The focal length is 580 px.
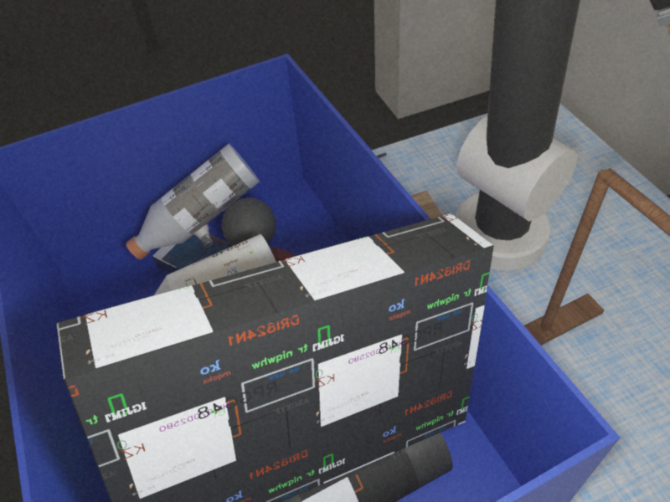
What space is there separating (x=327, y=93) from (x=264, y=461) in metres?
2.162

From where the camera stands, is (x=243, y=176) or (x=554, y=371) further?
(x=243, y=176)

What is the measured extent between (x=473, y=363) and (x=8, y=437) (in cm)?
148.2

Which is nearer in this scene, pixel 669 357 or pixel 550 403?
pixel 550 403

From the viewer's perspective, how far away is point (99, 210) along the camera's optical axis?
2.627ft

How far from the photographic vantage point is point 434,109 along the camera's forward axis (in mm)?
2317

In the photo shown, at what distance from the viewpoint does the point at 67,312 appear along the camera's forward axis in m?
0.773

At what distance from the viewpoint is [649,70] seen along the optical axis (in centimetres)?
144.1

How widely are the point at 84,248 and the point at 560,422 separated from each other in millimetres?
669

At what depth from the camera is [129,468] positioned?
14.85 inches

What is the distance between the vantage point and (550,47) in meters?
0.544

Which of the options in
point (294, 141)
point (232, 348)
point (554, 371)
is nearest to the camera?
point (232, 348)

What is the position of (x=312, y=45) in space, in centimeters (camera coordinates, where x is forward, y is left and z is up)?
(268.4, 10.3, 95.3)

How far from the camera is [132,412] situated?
1.164 ft

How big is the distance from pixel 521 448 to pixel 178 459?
1.122ft

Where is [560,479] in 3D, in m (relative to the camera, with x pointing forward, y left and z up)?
(0.422, -0.165, -0.167)

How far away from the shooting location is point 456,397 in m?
0.508

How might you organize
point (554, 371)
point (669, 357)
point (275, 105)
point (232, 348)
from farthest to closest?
point (275, 105) > point (669, 357) > point (554, 371) > point (232, 348)

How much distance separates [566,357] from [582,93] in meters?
1.238

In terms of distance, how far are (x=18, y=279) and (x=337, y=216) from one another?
0.418m

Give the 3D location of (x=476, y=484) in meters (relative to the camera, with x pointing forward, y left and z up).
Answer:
(0.610, -0.149, -0.247)

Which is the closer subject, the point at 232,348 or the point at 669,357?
the point at 232,348

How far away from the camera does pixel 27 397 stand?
493 millimetres
